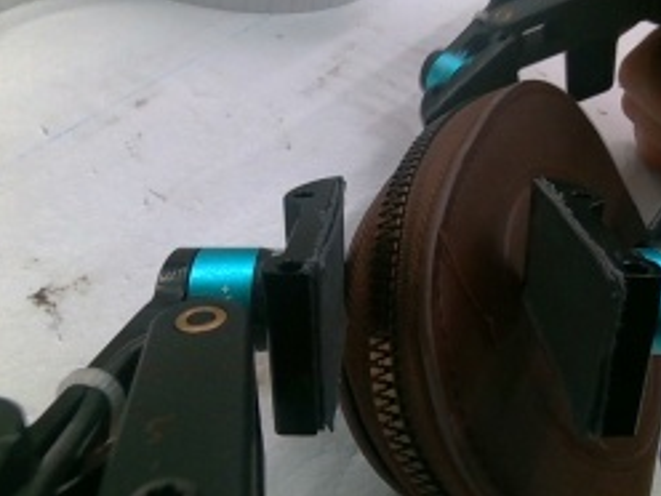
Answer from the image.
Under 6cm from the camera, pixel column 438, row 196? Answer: No.
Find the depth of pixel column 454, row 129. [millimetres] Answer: The camera is 107mm from pixel column 454, row 129.
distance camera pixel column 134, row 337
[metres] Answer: 0.080m or so.
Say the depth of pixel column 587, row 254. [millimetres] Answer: 76mm, roughly.
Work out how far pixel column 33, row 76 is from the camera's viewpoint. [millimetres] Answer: Somewhere near 188mm.
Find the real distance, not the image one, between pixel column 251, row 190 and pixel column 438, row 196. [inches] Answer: My estimate is 3.7in.
